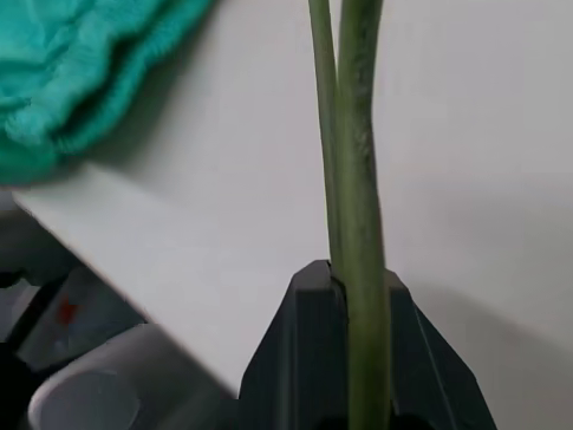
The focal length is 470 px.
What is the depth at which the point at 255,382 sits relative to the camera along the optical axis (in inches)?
2.45

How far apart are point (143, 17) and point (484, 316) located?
0.483 feet

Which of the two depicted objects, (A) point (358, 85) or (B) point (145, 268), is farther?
(B) point (145, 268)

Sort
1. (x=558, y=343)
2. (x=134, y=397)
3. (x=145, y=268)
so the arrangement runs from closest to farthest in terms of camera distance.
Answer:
(x=558, y=343), (x=145, y=268), (x=134, y=397)

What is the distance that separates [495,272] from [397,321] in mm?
67

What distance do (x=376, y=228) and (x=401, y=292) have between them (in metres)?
0.017

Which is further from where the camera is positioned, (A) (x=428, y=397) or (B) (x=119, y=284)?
(B) (x=119, y=284)

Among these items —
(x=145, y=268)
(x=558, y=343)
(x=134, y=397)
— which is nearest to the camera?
(x=558, y=343)

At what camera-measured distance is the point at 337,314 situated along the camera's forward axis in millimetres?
69

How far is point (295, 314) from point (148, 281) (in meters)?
0.098

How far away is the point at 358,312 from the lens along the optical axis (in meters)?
0.063

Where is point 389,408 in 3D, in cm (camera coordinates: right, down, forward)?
(1.3, 2.5, 5.9)

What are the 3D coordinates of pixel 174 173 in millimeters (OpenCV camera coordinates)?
(-38, -14, 160)

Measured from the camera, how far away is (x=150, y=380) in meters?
0.305

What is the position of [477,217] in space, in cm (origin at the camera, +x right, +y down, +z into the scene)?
(5.3, 0.1, 12.7)

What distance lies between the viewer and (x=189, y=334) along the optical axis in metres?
0.146

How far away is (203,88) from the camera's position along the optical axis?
0.163 meters

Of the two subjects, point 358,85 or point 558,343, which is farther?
point 558,343

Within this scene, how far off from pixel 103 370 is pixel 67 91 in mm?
201

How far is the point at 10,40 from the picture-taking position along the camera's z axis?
176 millimetres

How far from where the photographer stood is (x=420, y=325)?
0.069m

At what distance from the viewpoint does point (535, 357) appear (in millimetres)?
115

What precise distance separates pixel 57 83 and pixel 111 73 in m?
0.018
